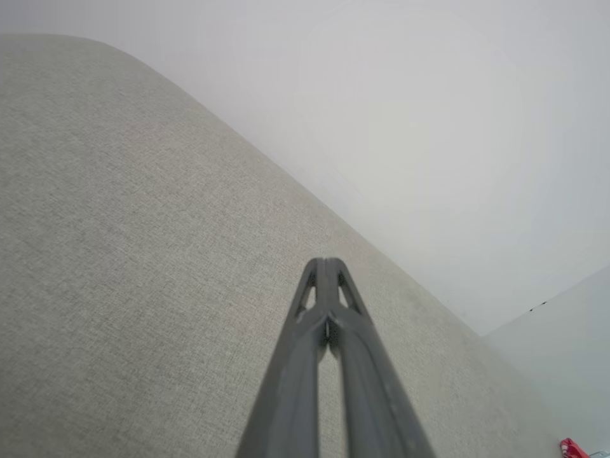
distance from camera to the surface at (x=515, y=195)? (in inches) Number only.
24.6

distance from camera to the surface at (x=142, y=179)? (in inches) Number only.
10.8

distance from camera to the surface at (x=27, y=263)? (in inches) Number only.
7.1

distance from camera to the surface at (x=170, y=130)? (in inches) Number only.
14.0

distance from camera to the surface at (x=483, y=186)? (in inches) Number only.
24.5

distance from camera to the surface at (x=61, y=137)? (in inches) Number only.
10.0

